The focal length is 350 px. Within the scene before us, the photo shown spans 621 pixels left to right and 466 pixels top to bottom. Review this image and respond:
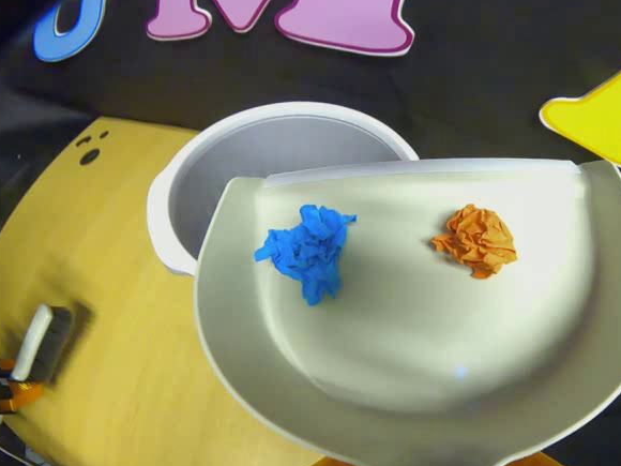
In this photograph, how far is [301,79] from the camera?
377 millimetres

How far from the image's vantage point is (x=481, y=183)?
0.157 m

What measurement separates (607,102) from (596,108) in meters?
0.015

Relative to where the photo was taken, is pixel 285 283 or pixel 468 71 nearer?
pixel 285 283

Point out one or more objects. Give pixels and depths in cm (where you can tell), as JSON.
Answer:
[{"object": "blue paper ball", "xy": [308, 249], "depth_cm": 17.6}, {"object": "table", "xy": [107, 391]}, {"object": "dustpan", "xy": [429, 359], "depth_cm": 13.7}, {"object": "orange paper ball", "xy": [476, 240], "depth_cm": 14.6}, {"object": "bin", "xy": [258, 169], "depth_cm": 38.2}]

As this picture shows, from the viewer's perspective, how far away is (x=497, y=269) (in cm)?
14.2

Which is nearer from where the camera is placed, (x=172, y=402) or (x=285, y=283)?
(x=285, y=283)

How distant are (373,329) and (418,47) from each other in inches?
11.36

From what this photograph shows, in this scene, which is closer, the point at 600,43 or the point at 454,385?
the point at 454,385

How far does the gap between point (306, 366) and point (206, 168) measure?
24.2cm

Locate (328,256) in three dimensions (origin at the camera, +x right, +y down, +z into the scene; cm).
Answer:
(0.9, 1.4, 17.5)

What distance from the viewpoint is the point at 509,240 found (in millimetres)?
142

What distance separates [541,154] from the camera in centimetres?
31.7

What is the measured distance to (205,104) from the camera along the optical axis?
493 millimetres

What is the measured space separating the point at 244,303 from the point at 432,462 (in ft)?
0.390

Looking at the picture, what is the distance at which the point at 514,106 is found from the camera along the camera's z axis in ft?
0.922

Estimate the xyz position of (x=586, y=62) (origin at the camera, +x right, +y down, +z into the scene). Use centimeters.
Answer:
(20.9, -18.5, 19.0)

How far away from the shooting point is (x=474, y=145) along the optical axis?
1.180ft
